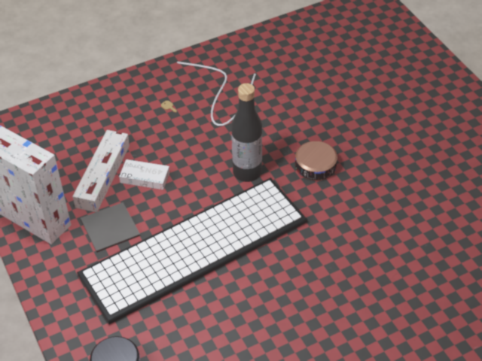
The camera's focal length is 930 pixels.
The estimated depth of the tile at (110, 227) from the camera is 6.0 feet.
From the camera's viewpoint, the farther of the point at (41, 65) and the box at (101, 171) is the point at (41, 65).
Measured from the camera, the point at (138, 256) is 5.8 feet away.
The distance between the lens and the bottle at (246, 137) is 5.9 feet.
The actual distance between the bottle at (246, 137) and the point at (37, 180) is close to 1.3 feet.
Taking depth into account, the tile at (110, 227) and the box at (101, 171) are 0.4 feet apart.
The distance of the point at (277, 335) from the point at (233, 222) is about 0.8 feet.
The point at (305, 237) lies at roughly 5.9 feet from the camera.
